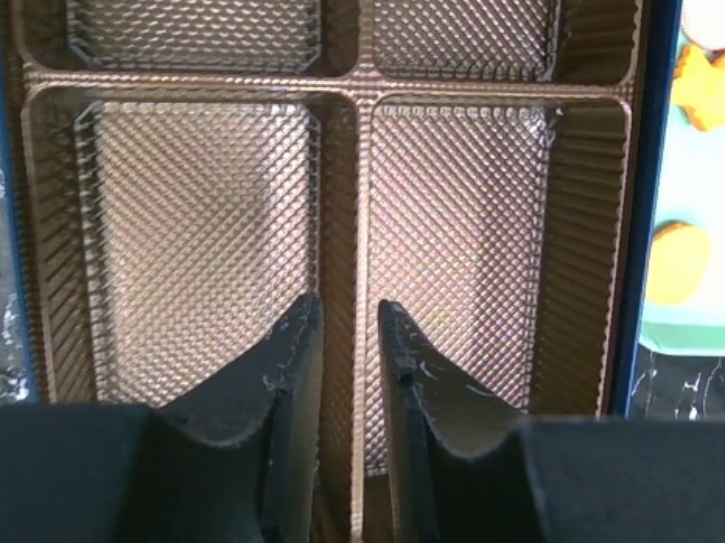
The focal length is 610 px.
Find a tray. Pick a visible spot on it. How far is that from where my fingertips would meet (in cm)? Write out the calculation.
Where the fingertips would meet: pixel (354, 311), depth ≈ 14.9 cm
Tray: pixel (399, 125), depth ≈ 24.3 cm
Ahead = object depth - fingertip depth = 24.3 - 14.9 = 9.4 cm
Right of the fingertips ≈ 1.7 cm
Down from the fingertips ≈ -6.2 cm
Total distance = sqrt(ahead^2 + right^2 + down^2) = sqrt(9.4^2 + 1.7^2 + (-6.2)^2) = 11.4 cm
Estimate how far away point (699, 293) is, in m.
0.320
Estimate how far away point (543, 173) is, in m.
0.264
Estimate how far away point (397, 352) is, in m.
0.108
